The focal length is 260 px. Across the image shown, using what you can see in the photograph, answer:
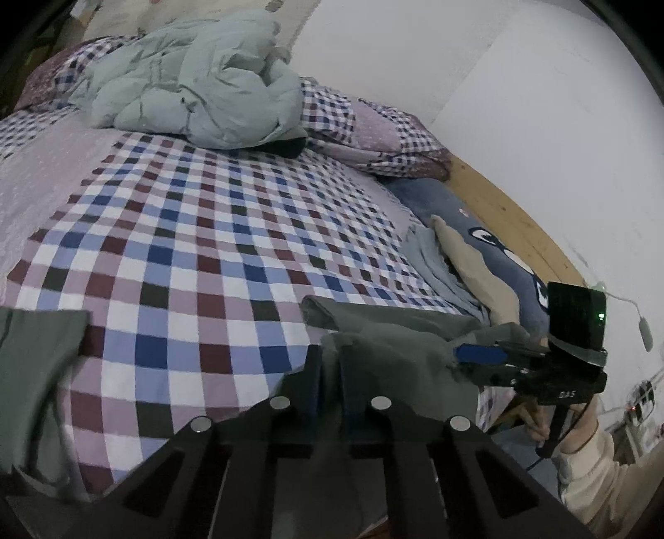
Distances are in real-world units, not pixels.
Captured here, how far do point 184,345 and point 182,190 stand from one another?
0.26 metres

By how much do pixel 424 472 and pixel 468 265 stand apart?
60.6 centimetres

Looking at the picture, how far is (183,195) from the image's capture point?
0.30 metres

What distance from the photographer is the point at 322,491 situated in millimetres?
97

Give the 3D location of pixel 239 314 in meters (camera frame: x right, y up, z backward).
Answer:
(-0.074, -0.023, -0.206)

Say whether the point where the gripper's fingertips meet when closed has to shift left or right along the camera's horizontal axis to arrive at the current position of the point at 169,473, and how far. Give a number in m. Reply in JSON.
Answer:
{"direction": "left", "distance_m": 0.041}

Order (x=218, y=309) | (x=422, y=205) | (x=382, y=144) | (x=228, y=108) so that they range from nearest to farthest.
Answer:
1. (x=218, y=309)
2. (x=228, y=108)
3. (x=382, y=144)
4. (x=422, y=205)

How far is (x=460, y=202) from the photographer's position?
3.467 feet

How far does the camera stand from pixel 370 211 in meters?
0.67

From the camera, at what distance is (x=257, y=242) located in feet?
1.01

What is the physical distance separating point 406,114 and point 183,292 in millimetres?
1390

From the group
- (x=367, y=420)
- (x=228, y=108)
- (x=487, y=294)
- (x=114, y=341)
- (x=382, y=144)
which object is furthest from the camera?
(x=382, y=144)

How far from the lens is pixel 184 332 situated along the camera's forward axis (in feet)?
0.55

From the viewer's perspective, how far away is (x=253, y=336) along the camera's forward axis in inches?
7.92

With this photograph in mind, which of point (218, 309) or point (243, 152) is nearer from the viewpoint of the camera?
point (218, 309)

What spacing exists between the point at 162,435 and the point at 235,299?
13.2 cm

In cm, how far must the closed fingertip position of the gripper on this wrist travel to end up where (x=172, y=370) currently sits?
10.8

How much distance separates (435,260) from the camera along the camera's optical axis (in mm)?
595

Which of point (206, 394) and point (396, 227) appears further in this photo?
point (396, 227)

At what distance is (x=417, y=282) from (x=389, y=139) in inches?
27.49

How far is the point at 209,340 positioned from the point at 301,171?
521 millimetres

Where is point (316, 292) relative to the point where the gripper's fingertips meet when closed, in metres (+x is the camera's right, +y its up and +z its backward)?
(-0.011, 0.029, -0.145)

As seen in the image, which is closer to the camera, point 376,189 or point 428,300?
point 428,300

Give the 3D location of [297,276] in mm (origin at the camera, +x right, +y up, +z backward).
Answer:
(-32, 13, -281)

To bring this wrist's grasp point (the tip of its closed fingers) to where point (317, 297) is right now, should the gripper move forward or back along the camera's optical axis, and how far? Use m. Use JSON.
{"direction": "forward", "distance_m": 0.116}

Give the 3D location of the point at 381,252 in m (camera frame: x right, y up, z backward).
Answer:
(0.113, 0.073, -0.522)

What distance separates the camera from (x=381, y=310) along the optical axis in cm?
27.8
